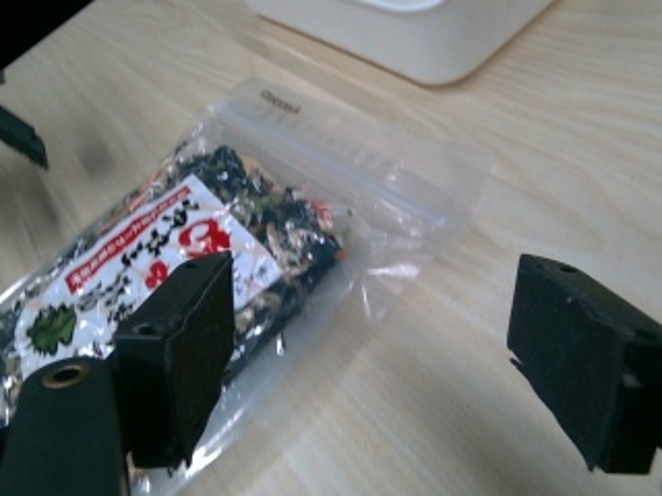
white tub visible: yes
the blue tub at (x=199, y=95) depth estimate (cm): not in this picture
